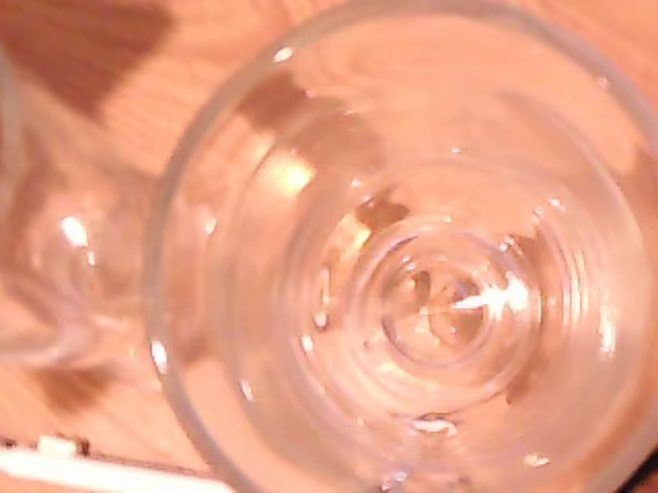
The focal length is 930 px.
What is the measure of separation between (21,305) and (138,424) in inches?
3.64

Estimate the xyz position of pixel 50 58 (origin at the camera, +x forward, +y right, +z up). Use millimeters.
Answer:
(281, -79, 53)

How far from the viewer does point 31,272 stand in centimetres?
16.2

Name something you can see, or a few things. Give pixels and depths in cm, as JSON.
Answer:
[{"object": "pen", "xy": [122, 479], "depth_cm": 24.3}]

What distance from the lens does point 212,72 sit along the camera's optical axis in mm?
268

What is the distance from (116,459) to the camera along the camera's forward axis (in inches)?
9.84

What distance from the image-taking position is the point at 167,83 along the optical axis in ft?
0.888

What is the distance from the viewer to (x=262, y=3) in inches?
10.59

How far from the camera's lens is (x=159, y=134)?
0.878ft

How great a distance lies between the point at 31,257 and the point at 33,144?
0.064 ft

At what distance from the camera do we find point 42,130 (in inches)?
6.12

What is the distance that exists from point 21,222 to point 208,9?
0.138 meters

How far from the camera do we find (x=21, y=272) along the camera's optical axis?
0.519ft

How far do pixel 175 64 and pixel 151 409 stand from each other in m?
0.097

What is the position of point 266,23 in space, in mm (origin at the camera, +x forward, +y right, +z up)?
(267, -17, 61)

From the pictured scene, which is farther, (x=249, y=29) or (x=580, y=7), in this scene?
(x=249, y=29)
